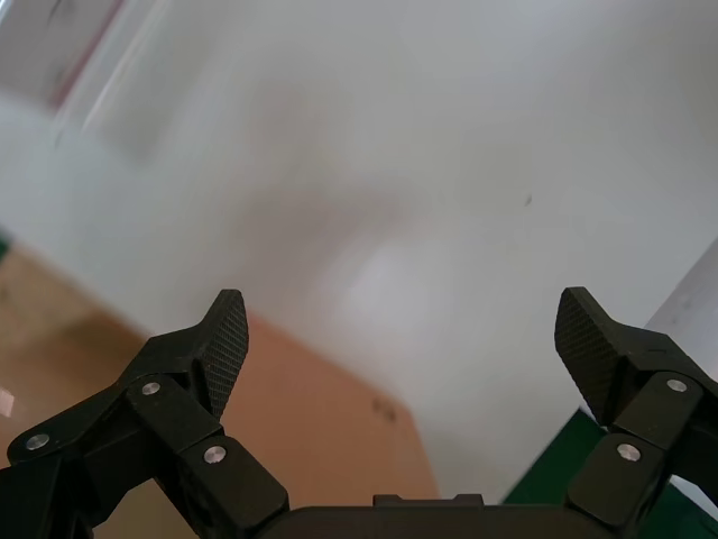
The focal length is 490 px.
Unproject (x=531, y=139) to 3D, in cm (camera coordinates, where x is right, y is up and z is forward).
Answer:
(15.2, 11.5, 43.1)

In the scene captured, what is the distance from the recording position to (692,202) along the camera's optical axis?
0.470m

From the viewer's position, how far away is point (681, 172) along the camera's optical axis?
0.462 meters

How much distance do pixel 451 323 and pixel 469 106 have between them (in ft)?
0.639

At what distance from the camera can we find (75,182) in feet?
1.260

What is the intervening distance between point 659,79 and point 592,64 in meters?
0.069

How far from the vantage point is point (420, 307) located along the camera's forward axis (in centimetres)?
44.8

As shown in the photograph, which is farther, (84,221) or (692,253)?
(692,253)

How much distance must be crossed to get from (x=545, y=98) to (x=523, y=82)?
0.083 feet

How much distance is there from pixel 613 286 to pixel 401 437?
0.255 metres

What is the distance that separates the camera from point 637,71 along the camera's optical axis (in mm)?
434

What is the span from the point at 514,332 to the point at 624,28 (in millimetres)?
288

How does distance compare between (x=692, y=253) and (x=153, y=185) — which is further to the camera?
(x=692, y=253)

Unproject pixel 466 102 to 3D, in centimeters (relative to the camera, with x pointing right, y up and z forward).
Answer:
(9.1, 14.2, 41.6)

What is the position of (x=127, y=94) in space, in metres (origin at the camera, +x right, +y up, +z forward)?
(-0.179, 0.135, 0.377)

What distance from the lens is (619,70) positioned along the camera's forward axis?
0.432m

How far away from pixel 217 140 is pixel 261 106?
4.6 centimetres

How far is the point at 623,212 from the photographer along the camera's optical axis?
0.460m

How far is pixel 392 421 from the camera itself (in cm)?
47.1

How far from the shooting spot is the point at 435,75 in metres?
0.408
